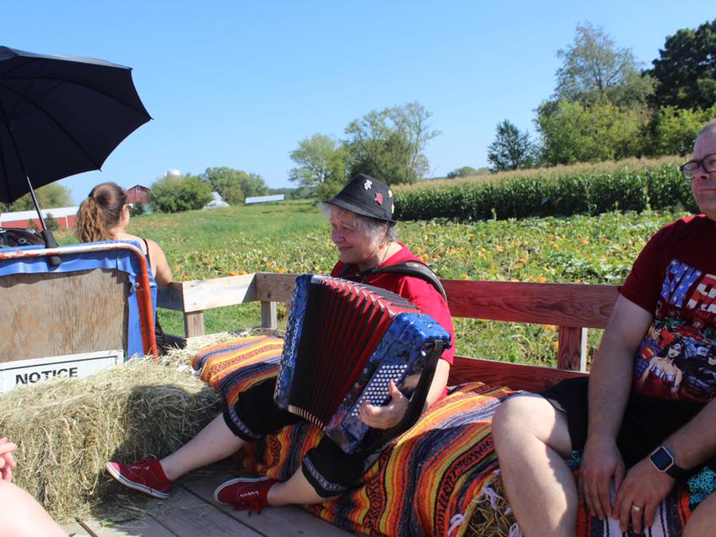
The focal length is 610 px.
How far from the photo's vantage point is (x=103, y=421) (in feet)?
10.1

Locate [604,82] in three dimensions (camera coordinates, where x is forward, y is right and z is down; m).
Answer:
(63.05, 25.39, -19.13)

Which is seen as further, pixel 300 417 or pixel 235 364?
pixel 235 364

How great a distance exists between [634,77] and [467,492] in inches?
2598

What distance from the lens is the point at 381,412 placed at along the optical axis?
2304 millimetres

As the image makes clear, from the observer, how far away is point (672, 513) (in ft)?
6.01

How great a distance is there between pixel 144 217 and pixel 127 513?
4399 centimetres

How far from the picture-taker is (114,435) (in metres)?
3.11

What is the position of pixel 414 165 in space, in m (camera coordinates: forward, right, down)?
(78.22, 7.20, -13.17)

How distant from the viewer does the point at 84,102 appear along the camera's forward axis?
174 inches

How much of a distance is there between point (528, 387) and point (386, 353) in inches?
49.3

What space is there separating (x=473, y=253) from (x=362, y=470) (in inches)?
229

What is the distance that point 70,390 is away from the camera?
3.15 m

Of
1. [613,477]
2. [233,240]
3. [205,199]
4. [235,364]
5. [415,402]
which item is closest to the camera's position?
[613,477]

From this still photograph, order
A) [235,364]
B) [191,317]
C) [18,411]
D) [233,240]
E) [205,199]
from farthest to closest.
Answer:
[205,199] → [233,240] → [191,317] → [235,364] → [18,411]

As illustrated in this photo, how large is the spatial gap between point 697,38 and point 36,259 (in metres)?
62.9

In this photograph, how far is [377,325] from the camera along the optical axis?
238 centimetres

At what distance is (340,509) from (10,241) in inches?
124

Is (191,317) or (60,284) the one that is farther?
(191,317)

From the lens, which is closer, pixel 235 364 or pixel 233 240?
pixel 235 364

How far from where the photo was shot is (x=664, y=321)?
2.28m

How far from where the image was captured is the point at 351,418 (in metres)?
2.40

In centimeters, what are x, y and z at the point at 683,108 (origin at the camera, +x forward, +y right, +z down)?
(5214, 2766, -1358)
